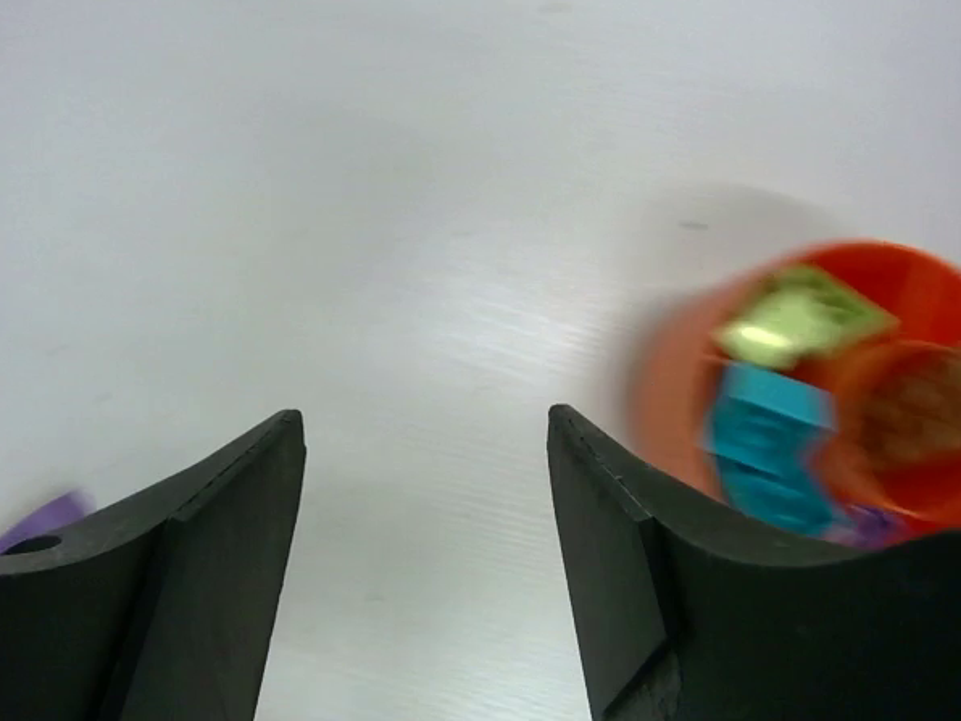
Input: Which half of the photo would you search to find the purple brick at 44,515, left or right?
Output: left
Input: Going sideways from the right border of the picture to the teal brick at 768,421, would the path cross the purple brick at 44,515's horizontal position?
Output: no
